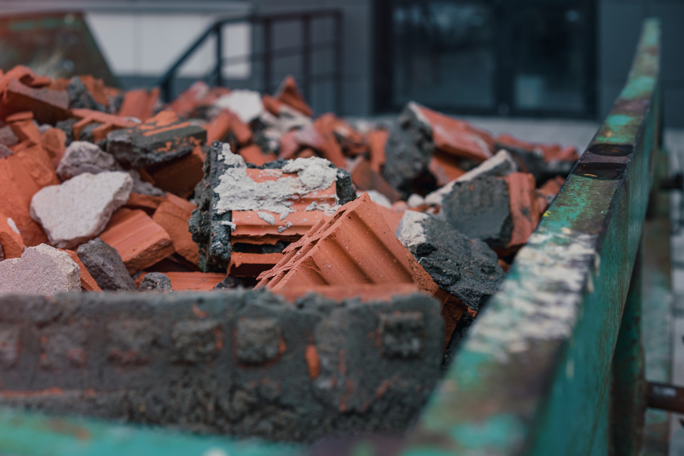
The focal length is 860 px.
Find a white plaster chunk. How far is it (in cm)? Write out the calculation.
Location: (271, 190)
Edge pixels: (215, 191), (337, 176)
Size in the image = √((337 - 215)² + (191 - 176)²) = 123 px
True size ≈ 14.2 cm
Distance = focal length · true size / size in the image = 860 · 14.2 / 123 = 99.3 cm
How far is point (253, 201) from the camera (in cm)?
98.9
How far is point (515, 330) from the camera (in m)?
0.59
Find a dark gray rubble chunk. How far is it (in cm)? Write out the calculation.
Location: (452, 258)
Edge pixels: (402, 217), (493, 293)
Size in the image = √((493 - 402)² + (293 - 217)²) = 119 px
True size ≈ 13.4 cm
Distance = focal length · true size / size in the image = 860 · 13.4 / 119 = 96.8 cm
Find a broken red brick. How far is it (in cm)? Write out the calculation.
Location: (348, 253)
Edge pixels: (259, 277), (407, 251)
Size in the image = √((407 - 259)² + (277 - 251)²) = 150 px
True size ≈ 15.3 cm
Distance = focal length · true size / size in the image = 860 · 15.3 / 150 = 87.7 cm
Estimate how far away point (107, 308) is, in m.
0.66
